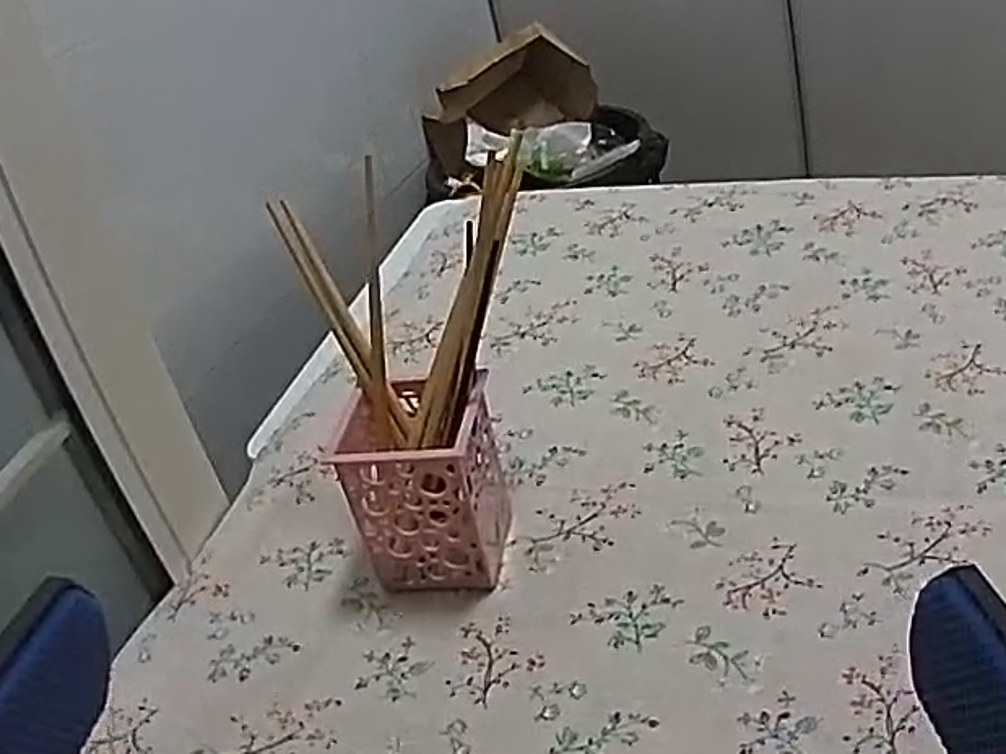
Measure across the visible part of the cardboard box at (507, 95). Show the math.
True size ≈ 20.8 cm
Edges: (425, 134), (582, 60)
Size in pixels = sqrt((582 - 425)^2 + (134 - 60)^2) = 174 px
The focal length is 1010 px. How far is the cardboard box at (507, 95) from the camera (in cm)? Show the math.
Depth = focal length * true size / size in pixels = 1010 * 20.8 / 174 = 120.7 cm
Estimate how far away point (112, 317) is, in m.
0.572
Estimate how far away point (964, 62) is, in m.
1.122
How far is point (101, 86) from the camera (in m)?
0.723
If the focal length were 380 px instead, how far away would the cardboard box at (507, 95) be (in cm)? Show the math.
Depth = focal length * true size / size in pixels = 380 * 20.8 / 174 = 45.4 cm
